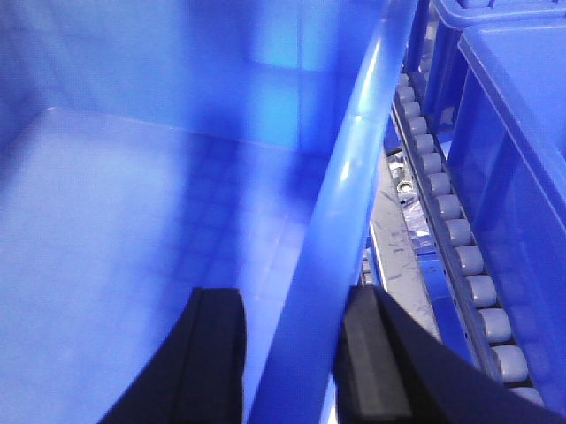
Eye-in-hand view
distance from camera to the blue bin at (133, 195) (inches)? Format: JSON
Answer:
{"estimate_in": 13.4}
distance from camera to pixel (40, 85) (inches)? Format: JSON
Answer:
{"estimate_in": 14.7}
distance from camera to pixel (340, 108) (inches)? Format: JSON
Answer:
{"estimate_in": 12.2}
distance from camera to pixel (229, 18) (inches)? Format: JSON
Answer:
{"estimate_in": 10.9}
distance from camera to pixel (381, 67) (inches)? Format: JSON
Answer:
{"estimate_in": 7.5}
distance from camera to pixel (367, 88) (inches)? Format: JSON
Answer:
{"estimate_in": 7.0}
